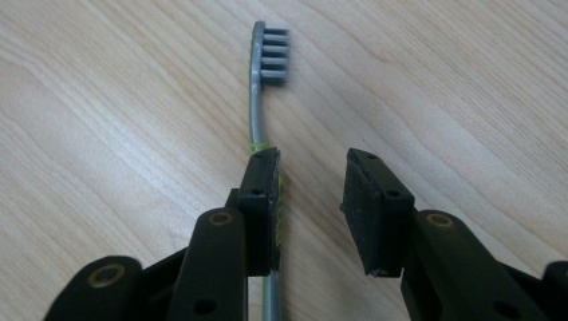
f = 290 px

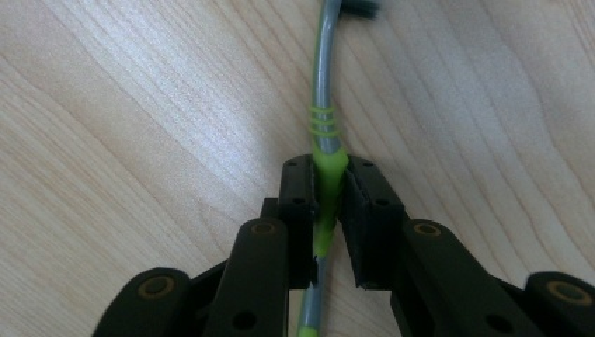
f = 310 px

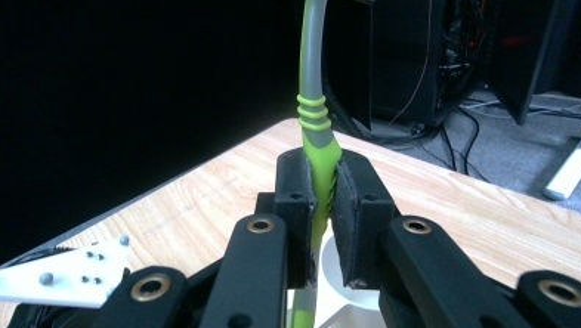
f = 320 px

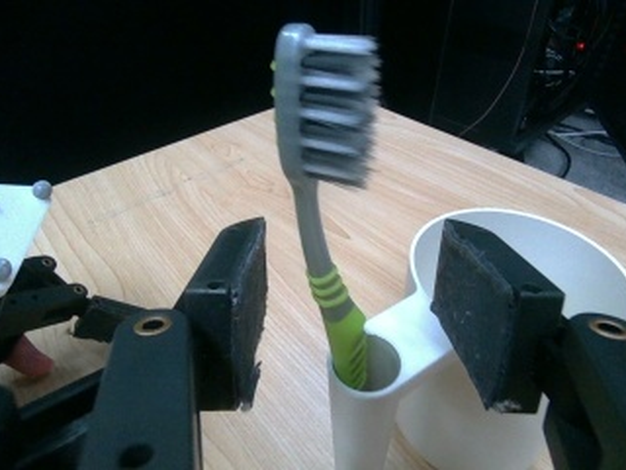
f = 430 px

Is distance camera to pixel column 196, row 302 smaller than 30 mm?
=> No.
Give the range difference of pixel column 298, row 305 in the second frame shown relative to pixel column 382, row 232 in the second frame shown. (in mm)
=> 55
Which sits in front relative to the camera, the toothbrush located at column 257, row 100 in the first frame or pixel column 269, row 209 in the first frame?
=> pixel column 269, row 209 in the first frame
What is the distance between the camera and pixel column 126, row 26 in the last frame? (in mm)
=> 704
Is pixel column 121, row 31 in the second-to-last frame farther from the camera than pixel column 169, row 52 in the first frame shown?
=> Yes.
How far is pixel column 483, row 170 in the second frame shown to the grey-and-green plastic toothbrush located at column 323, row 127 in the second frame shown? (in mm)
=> 62
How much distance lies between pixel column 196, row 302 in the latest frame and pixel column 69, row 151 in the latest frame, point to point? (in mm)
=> 796
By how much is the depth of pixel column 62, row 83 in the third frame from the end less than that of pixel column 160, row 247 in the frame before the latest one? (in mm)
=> 287
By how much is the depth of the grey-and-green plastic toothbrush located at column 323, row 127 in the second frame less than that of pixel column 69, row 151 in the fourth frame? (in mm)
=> 644
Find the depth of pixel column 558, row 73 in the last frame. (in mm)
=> 1504
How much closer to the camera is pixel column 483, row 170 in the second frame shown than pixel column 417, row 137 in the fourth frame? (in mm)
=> 329
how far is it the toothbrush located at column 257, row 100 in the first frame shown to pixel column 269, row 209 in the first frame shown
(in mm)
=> 69
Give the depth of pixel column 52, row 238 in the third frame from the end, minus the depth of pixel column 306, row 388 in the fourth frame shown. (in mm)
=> -108
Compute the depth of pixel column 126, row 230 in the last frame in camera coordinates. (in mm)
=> 331
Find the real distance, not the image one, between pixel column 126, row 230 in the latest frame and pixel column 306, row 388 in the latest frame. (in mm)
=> 197
